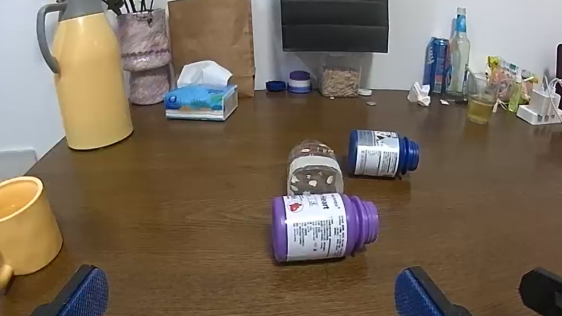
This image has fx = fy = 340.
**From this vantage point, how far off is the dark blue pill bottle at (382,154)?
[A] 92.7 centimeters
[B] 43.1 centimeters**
[B]

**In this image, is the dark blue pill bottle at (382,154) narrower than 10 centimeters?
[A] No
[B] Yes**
[B]

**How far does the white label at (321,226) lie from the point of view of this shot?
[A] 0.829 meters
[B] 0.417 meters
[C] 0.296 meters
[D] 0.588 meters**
[C]

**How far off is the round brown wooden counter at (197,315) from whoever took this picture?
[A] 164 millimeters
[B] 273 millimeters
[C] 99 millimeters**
[B]

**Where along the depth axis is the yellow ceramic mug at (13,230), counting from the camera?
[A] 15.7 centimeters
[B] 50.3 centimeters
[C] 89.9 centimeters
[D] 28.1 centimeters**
[D]

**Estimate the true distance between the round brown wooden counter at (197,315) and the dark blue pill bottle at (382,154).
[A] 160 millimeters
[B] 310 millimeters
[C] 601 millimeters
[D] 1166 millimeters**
[B]

